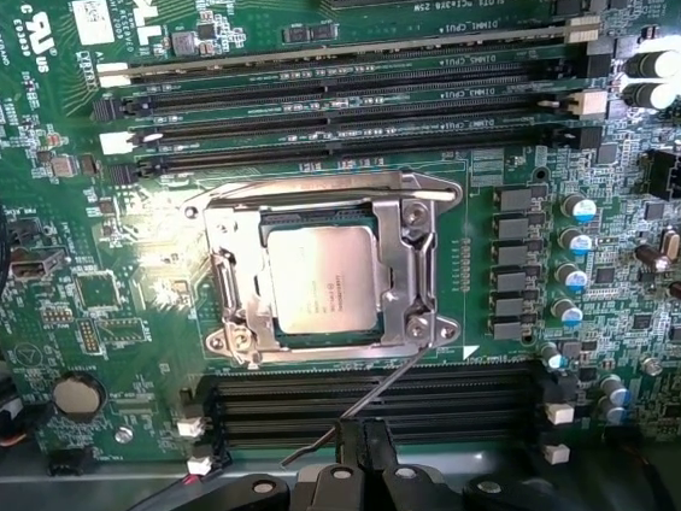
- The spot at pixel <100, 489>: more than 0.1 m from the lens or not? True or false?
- true
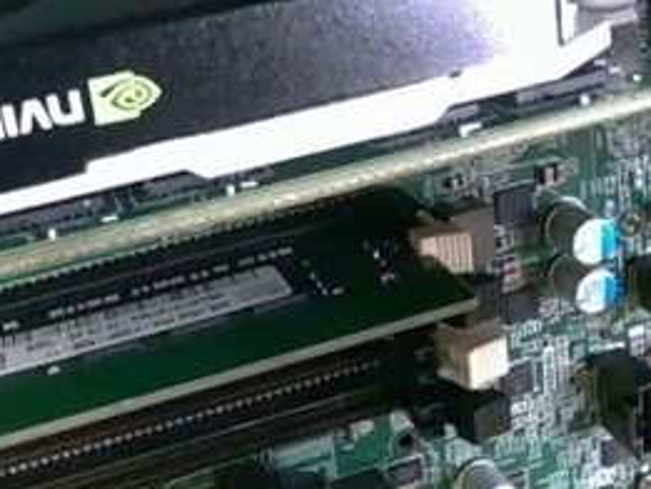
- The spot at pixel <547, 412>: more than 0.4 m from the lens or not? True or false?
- false
